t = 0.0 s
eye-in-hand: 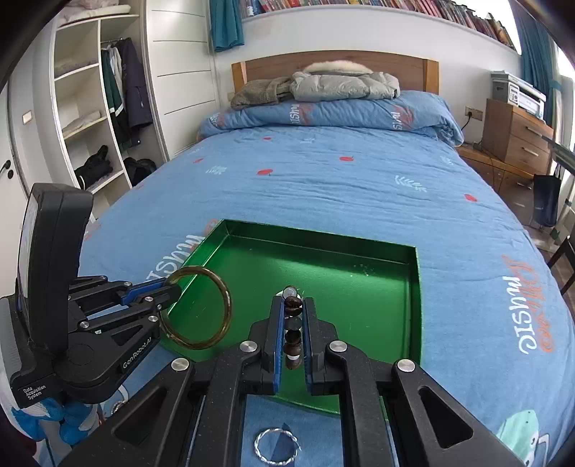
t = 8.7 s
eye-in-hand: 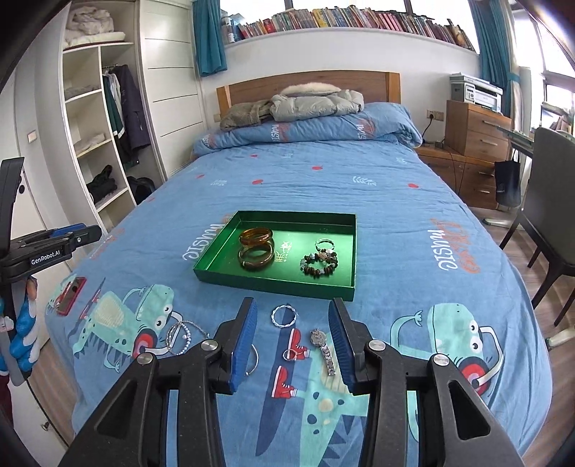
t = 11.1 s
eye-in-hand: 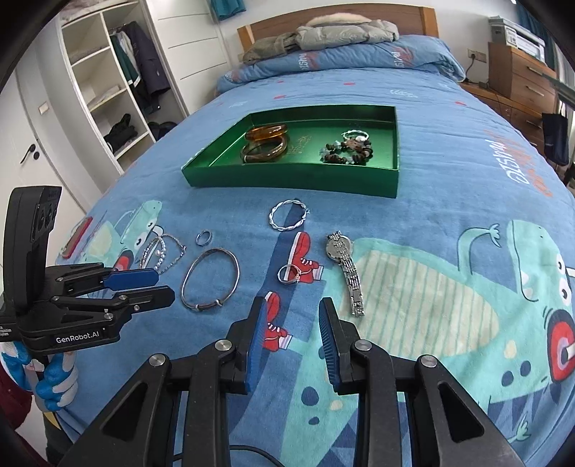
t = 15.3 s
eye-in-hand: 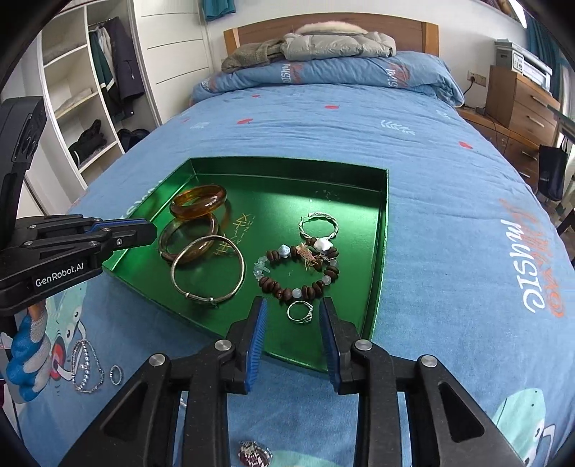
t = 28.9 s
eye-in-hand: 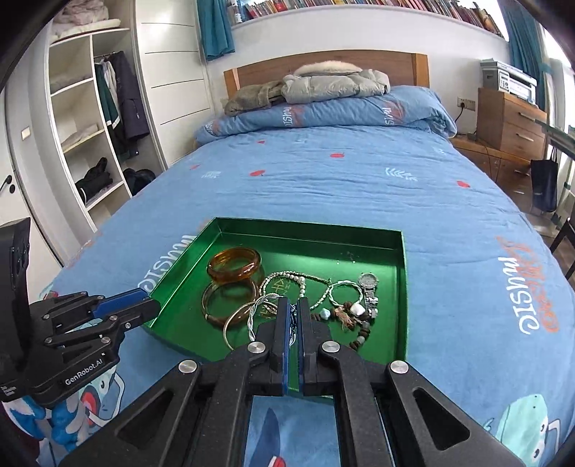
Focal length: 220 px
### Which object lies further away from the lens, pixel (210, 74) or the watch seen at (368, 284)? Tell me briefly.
I'd go with pixel (210, 74).

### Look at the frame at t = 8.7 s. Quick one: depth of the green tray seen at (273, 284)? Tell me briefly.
36.4 centimeters.

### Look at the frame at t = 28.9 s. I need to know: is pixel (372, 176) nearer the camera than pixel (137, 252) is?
no

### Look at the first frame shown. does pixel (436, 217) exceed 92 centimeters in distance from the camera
no

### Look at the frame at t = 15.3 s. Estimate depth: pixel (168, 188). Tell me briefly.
Around 28.8 centimeters.

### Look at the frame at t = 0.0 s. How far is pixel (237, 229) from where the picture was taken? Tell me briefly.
Somewhere near 35.6 centimeters.

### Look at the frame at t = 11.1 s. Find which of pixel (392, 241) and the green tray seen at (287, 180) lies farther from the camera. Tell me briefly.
The green tray seen at (287, 180) is more distant.

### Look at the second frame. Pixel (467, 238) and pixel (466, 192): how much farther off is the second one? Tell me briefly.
About 92.0 centimeters.

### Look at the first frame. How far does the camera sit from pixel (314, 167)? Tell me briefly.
The depth is 58.9 centimeters.

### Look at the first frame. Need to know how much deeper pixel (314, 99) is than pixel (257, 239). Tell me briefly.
By about 64.1 centimeters.

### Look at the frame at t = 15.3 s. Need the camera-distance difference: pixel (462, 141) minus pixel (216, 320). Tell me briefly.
Close to 22.4 centimeters.

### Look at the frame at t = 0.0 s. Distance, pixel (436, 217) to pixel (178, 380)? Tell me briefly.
About 47.0 centimeters apart.

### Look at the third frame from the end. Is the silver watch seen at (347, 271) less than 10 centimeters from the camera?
no

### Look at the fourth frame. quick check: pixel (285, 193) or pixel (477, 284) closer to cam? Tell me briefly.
It looks like pixel (477, 284) is nearer.

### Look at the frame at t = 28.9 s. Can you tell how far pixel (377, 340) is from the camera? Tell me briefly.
Maybe 19.9 centimeters.

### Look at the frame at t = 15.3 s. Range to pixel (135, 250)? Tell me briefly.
I'd say 23.6 centimeters.

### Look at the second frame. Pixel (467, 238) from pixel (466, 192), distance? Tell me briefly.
Estimated: 139.1 centimeters.

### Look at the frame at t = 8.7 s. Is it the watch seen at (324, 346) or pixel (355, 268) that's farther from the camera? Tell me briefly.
Pixel (355, 268).

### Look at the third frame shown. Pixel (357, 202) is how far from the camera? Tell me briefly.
21.5 centimeters from the camera.

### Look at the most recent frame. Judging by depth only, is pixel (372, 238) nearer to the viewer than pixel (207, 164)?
yes

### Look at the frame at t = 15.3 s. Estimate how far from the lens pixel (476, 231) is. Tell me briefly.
19.9 centimeters.

